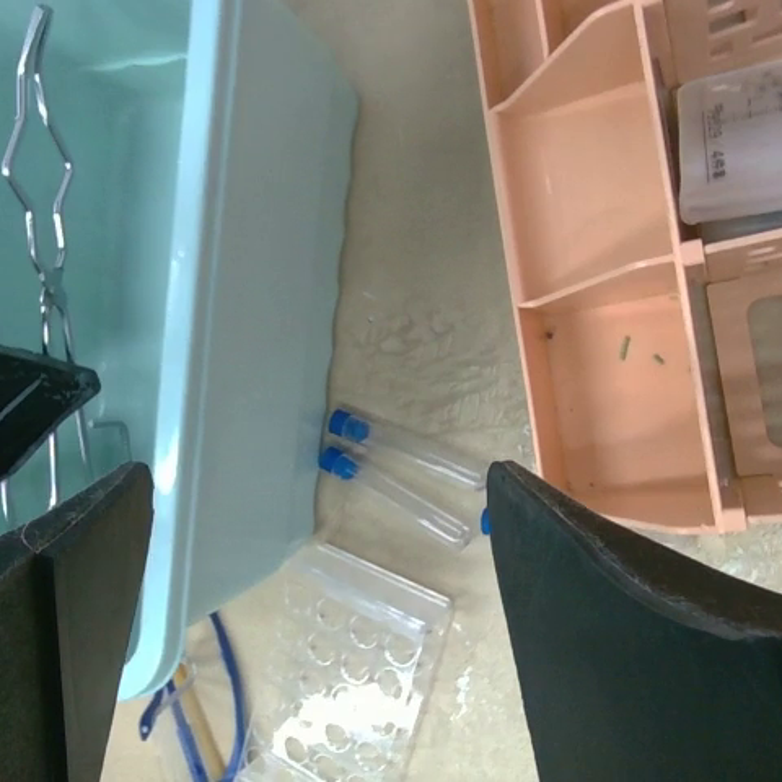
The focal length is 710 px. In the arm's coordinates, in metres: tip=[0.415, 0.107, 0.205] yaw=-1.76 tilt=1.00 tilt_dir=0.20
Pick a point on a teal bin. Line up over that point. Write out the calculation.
Teal bin: pixel (199, 90)
Going straight down, the gripper lands at: (541, 434)
Error right in the picture: about -0.072 m
Error up in the picture: about 0.115 m
Picture right, in the arm's axes = (cos(yaw), sin(yaw)) = (cos(-1.76), sin(-1.76)) = (-0.188, -0.982)
Picture up, in the arm's axes = (-sin(yaw), cos(yaw)) = (0.982, -0.188)
Move = error right * picture right + error up * picture up = -0.072 * (-0.188, -0.982) + 0.115 * (0.982, -0.188) = (0.126, 0.049) m
New position = tip + move = (0.415, 0.107) + (0.126, 0.049) = (0.541, 0.156) m
Distance to move = sqrt(0.126^2 + 0.049^2) = 0.135 m
Already lined up (within 0.02 m)? 0.135 >= 0.02, so no
